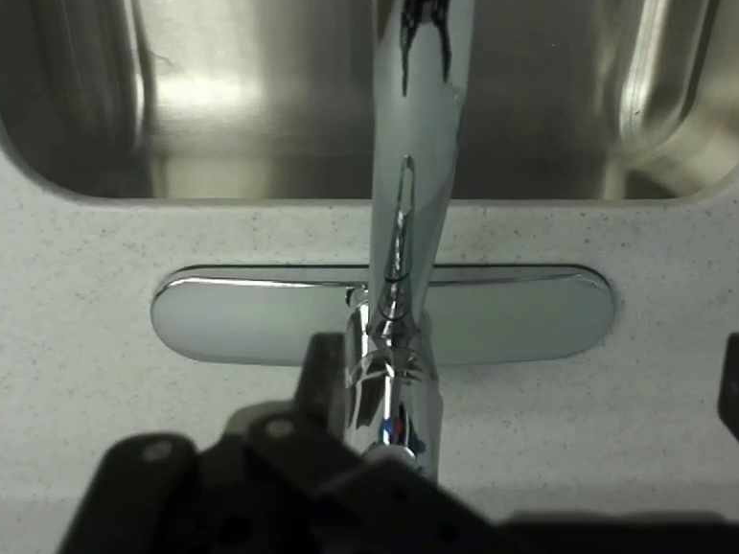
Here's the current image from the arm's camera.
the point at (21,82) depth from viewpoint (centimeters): 36.5
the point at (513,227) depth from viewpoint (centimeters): 37.0
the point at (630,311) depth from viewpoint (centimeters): 40.1
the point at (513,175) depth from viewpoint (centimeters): 47.4
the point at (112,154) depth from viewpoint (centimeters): 44.6
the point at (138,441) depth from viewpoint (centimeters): 11.0
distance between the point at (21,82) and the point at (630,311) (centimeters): 35.1
